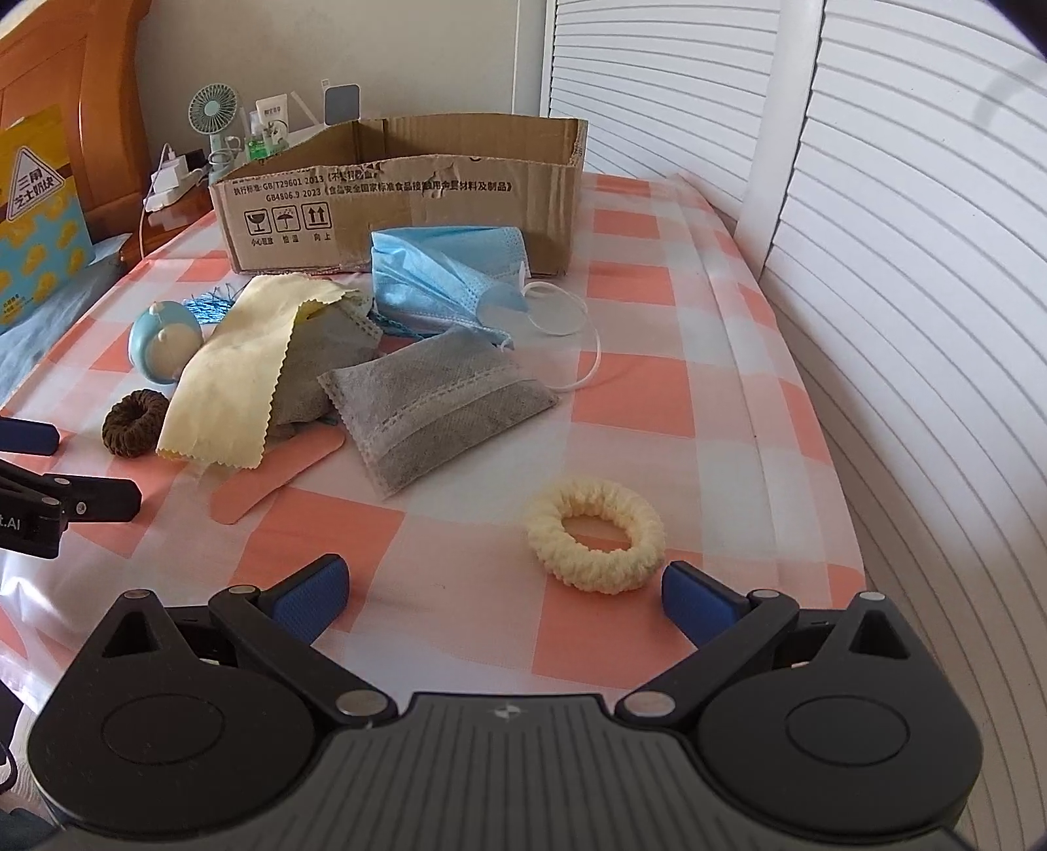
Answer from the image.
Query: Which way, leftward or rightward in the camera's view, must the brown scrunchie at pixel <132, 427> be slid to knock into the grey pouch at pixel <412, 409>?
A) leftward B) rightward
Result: B)
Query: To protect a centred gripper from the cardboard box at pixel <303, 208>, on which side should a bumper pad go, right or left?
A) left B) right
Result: A)
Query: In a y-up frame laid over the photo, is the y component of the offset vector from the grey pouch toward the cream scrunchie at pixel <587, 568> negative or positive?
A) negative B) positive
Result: A)
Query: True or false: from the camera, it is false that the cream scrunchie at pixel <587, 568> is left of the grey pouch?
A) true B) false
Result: A)
